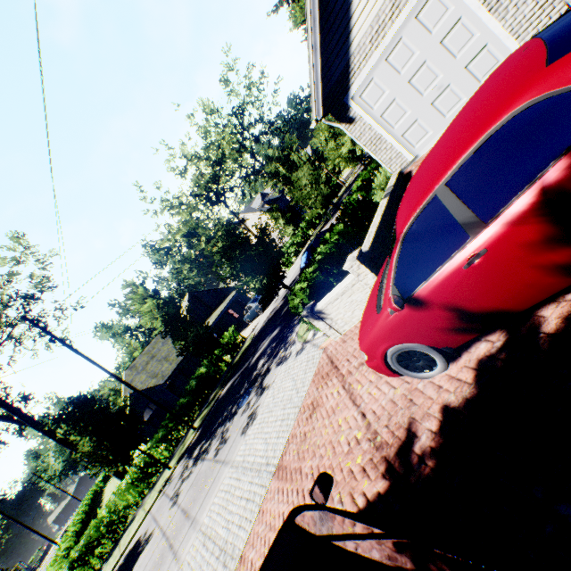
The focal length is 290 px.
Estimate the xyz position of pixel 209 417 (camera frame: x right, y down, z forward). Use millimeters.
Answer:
(-4730, 8160, 17703)

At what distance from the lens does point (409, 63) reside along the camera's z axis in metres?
8.07

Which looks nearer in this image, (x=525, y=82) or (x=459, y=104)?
(x=525, y=82)

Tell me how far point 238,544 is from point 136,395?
2533cm

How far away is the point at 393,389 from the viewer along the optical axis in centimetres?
439

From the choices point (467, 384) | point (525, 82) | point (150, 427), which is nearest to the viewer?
point (525, 82)

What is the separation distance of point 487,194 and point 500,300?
1011mm

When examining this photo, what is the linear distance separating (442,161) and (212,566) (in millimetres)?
9150

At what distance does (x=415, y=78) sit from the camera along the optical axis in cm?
823

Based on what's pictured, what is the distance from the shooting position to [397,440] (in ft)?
12.0

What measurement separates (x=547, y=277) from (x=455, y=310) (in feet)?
2.50

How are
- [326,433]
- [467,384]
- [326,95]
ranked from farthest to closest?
1. [326,95]
2. [326,433]
3. [467,384]

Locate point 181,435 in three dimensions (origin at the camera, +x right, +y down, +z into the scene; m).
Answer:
(-7.28, 10.53, 20.00)

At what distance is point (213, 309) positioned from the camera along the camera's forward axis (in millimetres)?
36250

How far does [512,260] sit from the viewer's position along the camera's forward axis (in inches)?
92.7

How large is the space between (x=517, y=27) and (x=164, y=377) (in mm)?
33820

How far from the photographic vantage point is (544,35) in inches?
84.7

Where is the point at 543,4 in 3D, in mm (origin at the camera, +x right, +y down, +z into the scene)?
(5824, -6327, 6438)

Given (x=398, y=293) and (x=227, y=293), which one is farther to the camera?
(x=227, y=293)

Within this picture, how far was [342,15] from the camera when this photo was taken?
795cm

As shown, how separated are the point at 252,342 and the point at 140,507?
1181 centimetres

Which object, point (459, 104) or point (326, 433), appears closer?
point (326, 433)

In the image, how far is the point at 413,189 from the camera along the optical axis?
3016mm
